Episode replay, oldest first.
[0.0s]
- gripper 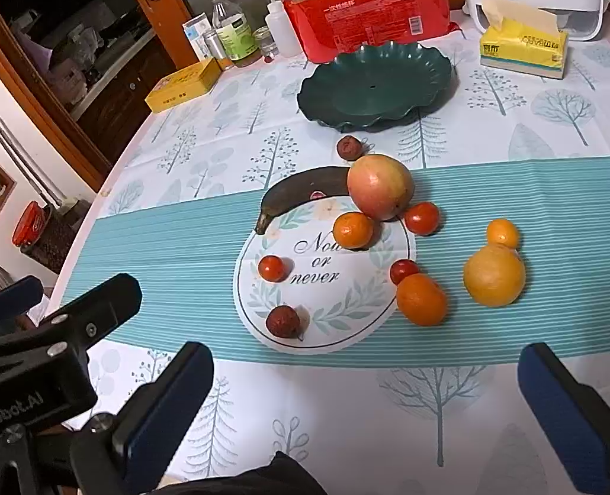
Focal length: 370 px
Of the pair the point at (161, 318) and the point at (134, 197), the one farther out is the point at (134, 197).
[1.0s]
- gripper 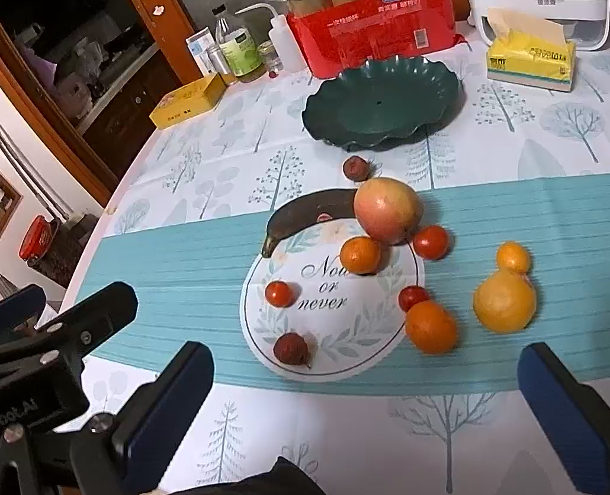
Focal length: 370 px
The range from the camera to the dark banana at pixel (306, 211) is 41.2 centimetres.
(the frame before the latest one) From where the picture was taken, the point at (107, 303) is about 12.7 centimetres away.
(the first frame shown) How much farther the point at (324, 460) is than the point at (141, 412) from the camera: 18.5 centimetres.
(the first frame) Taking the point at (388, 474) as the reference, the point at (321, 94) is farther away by 30.4 centimetres.
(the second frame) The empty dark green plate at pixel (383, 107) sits 50.3 centimetres from the camera.
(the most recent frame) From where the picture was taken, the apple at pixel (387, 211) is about 32.1 centimetres away.
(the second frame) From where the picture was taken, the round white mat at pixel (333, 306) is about 35.6 centimetres away.
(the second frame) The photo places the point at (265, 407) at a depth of 32.3 centimetres.
